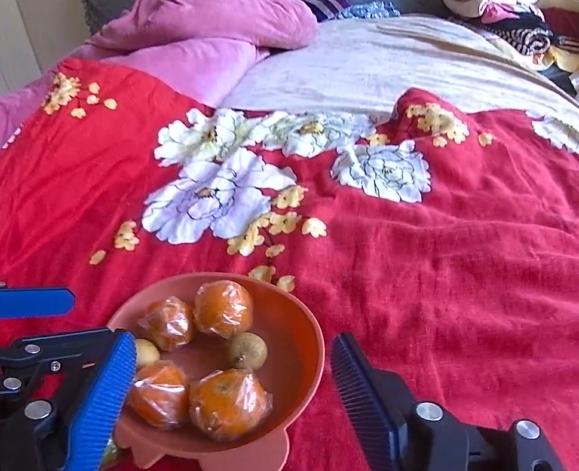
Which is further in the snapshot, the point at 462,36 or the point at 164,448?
the point at 462,36

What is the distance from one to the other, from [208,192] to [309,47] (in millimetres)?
829

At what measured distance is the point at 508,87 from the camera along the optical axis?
612mm

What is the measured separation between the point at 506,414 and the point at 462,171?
0.832 feet

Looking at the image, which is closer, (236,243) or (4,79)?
(236,243)

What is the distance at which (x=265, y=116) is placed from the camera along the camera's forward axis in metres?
0.527

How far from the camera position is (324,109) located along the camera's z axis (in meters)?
0.566

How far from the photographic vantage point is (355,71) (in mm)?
739

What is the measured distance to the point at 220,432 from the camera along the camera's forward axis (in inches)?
6.86

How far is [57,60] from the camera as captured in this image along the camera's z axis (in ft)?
6.996

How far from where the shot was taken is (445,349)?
0.687 ft

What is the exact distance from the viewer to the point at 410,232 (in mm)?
283

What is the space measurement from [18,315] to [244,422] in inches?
5.79

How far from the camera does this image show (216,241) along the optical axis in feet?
1.032

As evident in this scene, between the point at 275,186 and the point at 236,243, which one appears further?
the point at 275,186

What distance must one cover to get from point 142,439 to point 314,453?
97 mm

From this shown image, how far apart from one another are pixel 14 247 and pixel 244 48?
69.8 cm

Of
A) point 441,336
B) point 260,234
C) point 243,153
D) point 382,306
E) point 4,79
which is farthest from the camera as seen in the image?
point 4,79

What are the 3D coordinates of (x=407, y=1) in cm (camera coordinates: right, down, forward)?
(66.1, -120.4, 156.3)

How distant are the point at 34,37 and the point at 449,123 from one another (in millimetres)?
2988

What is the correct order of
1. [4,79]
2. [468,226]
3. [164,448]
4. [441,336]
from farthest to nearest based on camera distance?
[4,79] > [468,226] > [441,336] > [164,448]

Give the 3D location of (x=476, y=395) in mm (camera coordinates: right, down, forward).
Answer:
(115, 92, 183)

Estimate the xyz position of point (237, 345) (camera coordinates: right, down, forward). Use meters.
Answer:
(-0.031, 0.068, 0.219)
